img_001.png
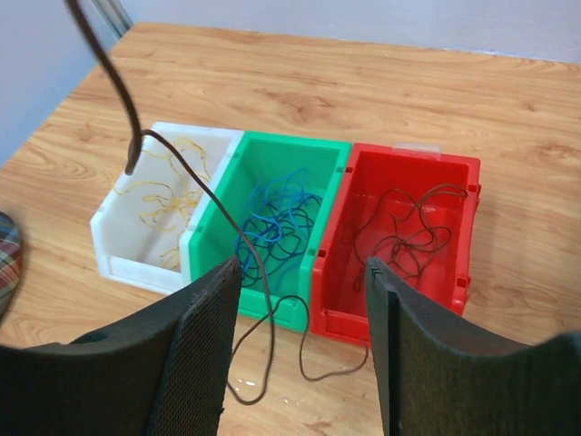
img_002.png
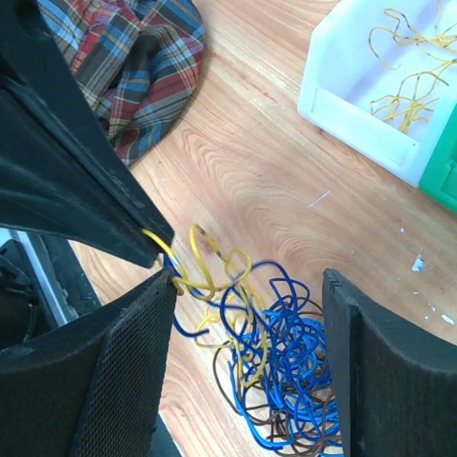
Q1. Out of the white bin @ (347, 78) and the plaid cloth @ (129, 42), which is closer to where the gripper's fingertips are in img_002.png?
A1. the white bin

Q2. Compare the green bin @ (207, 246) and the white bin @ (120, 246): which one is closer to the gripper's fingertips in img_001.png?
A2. the green bin

